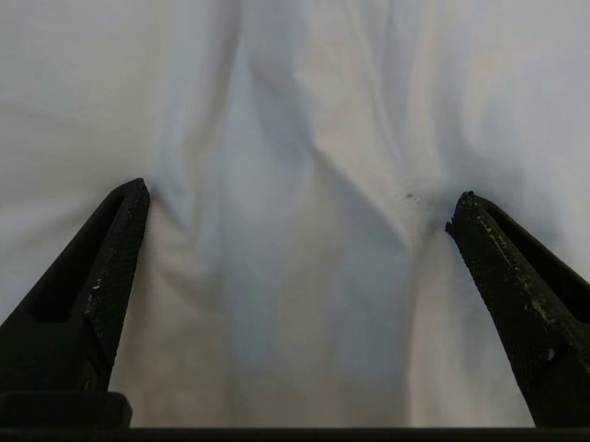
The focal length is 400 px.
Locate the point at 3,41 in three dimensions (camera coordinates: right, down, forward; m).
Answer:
(-0.084, -0.052, 0.108)

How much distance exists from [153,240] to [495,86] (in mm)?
121

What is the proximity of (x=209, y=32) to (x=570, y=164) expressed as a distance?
0.127m

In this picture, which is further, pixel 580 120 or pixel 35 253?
pixel 580 120

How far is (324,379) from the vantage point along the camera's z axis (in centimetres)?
12.1

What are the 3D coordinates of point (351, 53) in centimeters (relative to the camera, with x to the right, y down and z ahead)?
(1.7, -5.3, 12.6)

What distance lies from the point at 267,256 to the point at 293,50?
0.066m

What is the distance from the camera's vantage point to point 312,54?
0.124 metres

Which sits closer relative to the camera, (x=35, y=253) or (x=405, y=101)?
(x=35, y=253)

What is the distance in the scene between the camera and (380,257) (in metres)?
0.127

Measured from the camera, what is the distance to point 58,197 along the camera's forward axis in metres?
0.111

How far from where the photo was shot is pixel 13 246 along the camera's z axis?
106 millimetres

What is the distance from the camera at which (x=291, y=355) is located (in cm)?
11.9

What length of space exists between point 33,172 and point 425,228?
0.386ft

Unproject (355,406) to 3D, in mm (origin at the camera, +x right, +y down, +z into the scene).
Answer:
(18, 57, 122)

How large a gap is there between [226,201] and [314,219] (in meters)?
0.028

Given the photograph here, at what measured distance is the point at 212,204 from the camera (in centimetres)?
12.3

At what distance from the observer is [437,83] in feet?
0.427

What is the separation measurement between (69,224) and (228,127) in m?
0.056

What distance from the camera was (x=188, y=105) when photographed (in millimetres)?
126

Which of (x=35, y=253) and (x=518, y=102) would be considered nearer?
(x=35, y=253)
